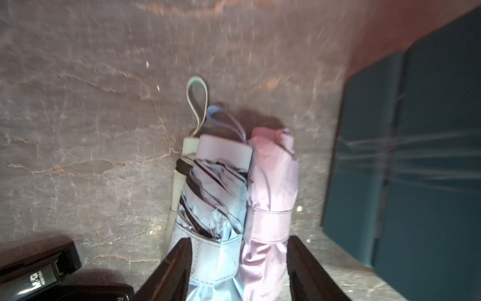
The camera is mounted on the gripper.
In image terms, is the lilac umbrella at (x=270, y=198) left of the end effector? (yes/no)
No

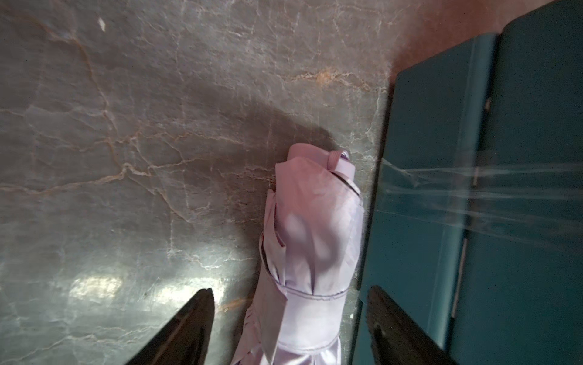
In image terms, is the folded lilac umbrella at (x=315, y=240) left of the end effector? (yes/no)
No

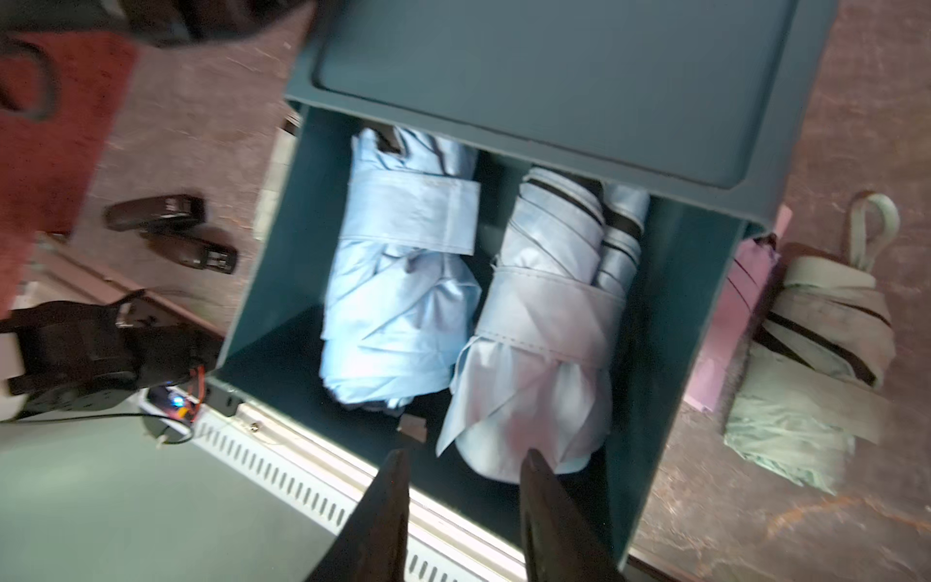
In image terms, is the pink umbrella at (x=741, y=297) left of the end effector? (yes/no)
No

